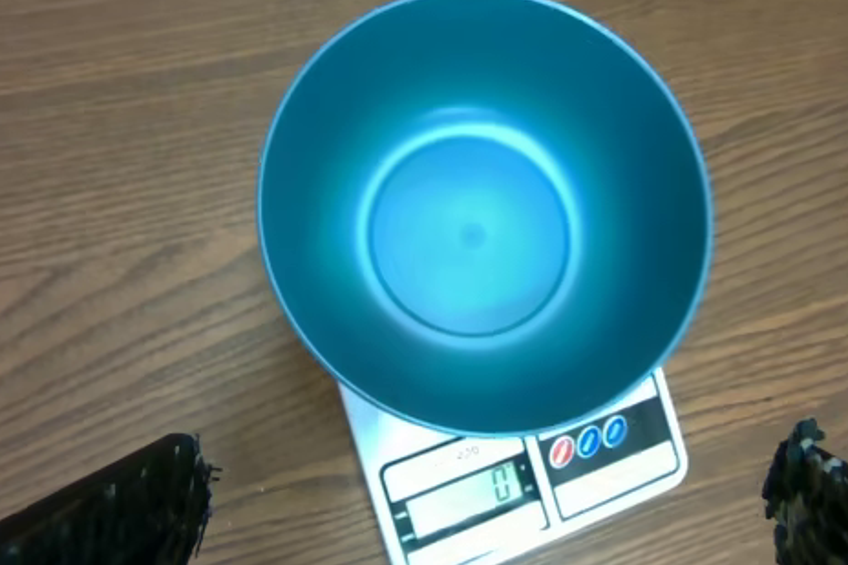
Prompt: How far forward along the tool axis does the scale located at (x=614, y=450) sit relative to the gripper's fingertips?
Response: 14.9 centimeters

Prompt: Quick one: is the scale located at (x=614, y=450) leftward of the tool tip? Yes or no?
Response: No

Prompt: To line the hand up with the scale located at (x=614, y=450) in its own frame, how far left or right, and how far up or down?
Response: 5.8 centimeters to the right, 14.0 centimeters down

